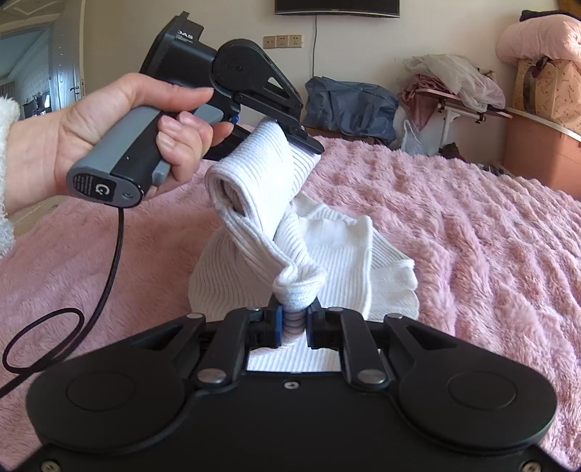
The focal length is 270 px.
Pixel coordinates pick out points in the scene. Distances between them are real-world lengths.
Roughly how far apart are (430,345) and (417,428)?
0.126ft

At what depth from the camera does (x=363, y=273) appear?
0.966ft

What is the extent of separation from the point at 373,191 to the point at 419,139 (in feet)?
4.011

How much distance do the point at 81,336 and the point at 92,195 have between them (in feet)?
0.665

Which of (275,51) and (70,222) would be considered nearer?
(70,222)

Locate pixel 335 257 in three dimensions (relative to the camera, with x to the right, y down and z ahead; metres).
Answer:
(0.053, 0.027, 0.324)

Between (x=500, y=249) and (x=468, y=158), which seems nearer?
(x=500, y=249)

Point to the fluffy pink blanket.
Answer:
(472, 232)

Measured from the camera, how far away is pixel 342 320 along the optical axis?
0.291 ft

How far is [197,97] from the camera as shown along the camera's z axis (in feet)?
0.492

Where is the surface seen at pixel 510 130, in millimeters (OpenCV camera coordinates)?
(1292, -615, 1120)

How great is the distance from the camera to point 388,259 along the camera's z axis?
12.58 inches

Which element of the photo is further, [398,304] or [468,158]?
[468,158]

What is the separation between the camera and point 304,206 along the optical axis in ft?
1.398

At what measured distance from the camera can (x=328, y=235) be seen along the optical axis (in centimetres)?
36.4

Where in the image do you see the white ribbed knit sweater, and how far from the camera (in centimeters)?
(327, 251), 33.5 centimeters

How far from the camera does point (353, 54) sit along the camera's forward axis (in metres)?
1.349

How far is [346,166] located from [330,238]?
306mm

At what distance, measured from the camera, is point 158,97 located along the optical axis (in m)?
0.133
